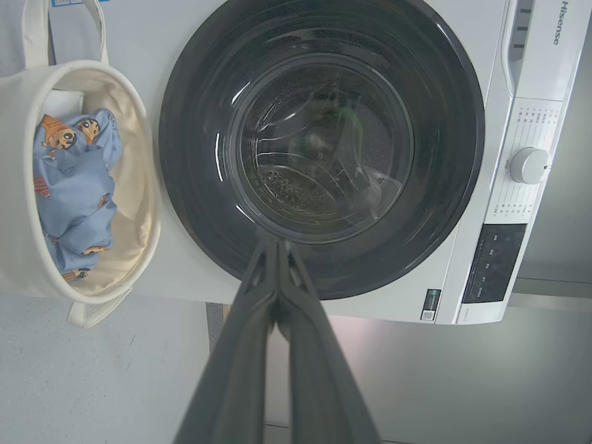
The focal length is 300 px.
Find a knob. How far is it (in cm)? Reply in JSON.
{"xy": [529, 165], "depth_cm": 45.0}
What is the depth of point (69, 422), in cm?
62.5
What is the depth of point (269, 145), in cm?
53.4
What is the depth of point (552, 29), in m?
0.408
